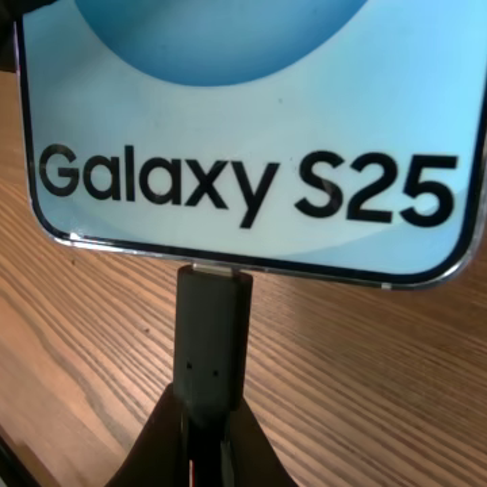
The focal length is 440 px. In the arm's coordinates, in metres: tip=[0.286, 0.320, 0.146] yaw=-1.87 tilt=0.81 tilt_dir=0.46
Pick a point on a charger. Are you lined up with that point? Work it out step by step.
Charger: pixel (211, 353)
Spot straight below the gripper: (385, 343)
Error right in the picture ≈ 0.014 m (measured in the arm's xy plane; from this camera angle, the point appears left of the landing spot)
Error up in the picture ≈ 0.014 m (measured in the arm's xy plane; from this camera angle, the point appears below the landing spot)
Picture right, in the arm's axes = (cos(yaw), sin(yaw)) = (cos(-1.87), sin(-1.87)) = (-0.295, -0.956)
Picture up, in the arm's axes = (-sin(yaw), cos(yaw)) = (0.956, -0.295)
Move = error right × picture right + error up × picture up = 0.014 × (-0.295, -0.956) + 0.014 × (0.956, -0.295) = (0.009, -0.018) m
New position = tip + move = (0.286, 0.320) + (0.009, -0.018) = (0.295, 0.302) m
Length of the move = √(0.009² + (-0.018)²) = 0.02012 m
Lined up (within 0.02 m)? 0.02012 ≥ 0.02, so no
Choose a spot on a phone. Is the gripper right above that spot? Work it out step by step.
Phone: pixel (263, 122)
Spot straight below the gripper: (385, 343)
Error right in the picture ≈ 0.031 m (measured in the arm's xy plane; from this camera angle, the point appears left of the landing spot)
Error up in the picture ≈ 0.046 m
Picture right, in the arm's axes = (cos(yaw), sin(yaw)) = (cos(-1.87), sin(-1.87)) = (-0.295, -0.956)
Picture up, in the arm's axes = (-sin(yaw), cos(yaw)) = (0.956, -0.295)
Move = error right × picture right + error up × picture up = 0.031 × (-0.295, -0.956) + 0.046 × (0.956, -0.295) = (0.035, -0.043) m
New position = tip + move = (0.286, 0.320) + (0.035, -0.043) = (0.321, 0.277) m
Length of the move = √(0.035² + (-0.043)²) = 0.055 m
Lined up (within 0.02 m)? 0.055 ≥ 0.02, so no
